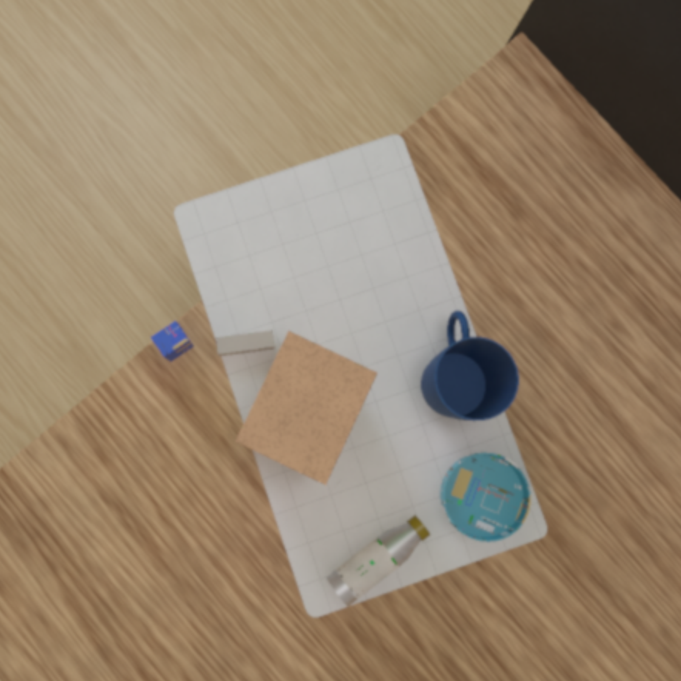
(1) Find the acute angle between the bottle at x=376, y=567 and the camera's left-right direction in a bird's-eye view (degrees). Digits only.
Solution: 38
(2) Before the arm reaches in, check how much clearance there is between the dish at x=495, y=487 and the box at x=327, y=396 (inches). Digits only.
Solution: 5.8
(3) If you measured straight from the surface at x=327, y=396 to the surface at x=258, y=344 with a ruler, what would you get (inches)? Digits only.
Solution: 9.2
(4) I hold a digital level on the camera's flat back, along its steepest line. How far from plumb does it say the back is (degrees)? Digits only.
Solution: 82
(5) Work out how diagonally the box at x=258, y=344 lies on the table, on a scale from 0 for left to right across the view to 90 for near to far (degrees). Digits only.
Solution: 8
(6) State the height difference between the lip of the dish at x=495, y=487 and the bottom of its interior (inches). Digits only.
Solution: 0.8
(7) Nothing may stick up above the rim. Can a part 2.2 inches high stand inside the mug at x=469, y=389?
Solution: Yes.
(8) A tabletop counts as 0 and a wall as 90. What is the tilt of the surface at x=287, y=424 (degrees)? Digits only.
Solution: 0
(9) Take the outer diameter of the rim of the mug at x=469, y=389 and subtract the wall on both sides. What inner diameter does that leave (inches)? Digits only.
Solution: 3.6
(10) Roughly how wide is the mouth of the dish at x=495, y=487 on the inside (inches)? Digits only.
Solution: 4.0
